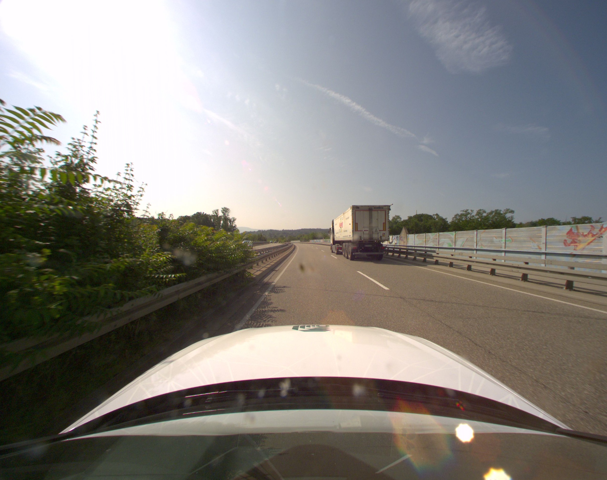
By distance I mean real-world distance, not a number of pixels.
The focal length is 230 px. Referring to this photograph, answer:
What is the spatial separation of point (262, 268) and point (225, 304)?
618 cm

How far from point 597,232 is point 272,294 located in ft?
38.2

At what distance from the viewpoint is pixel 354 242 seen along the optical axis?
1775 cm

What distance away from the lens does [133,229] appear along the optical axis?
2774 millimetres

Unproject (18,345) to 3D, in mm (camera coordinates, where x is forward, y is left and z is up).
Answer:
(1485, 1888, -689)

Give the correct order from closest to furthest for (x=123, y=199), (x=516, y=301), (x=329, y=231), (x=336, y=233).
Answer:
(x=123, y=199), (x=516, y=301), (x=336, y=233), (x=329, y=231)

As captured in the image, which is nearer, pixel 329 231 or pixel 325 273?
pixel 325 273

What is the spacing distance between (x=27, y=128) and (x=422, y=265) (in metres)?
14.5

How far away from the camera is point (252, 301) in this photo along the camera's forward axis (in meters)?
5.86

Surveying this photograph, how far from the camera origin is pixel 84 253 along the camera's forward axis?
2291mm

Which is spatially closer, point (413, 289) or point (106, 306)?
point (106, 306)

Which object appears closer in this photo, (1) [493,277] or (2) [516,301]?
(2) [516,301]

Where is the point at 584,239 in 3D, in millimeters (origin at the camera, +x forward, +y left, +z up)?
(8509, -10384, -39)

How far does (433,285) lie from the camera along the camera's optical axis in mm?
7446

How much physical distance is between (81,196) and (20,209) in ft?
2.30

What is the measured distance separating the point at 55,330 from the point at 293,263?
42.4 feet

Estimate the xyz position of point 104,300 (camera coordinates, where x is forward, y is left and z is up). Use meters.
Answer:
(2.10, 1.87, -0.56)

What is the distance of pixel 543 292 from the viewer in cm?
634

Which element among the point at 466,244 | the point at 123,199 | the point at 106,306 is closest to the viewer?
the point at 106,306

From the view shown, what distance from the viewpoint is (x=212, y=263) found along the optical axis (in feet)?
18.1

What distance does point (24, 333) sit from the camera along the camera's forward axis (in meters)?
1.56

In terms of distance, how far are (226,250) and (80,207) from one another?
3.83 meters

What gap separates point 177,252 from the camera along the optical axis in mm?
5275
